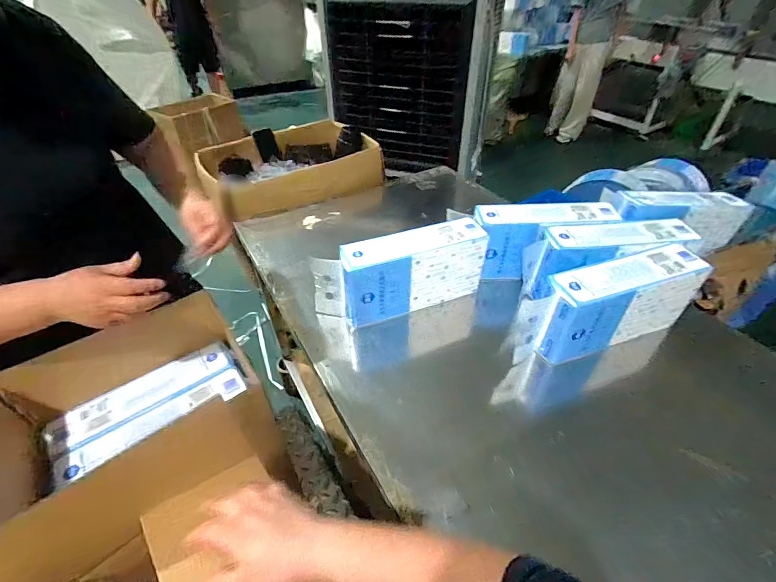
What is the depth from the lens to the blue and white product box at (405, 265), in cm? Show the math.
Edge pixels: (342, 286), (485, 253)
Real span parallel to the image plane ≈ 32.3 cm
Apparent span = sqrt((485 - 342)^2 + (286 - 253)^2) = 147 px
Focal length ≈ 380 px
Depth = focal length * real span / apparent span = 380 * 32.3 / 147 = 83.5 cm
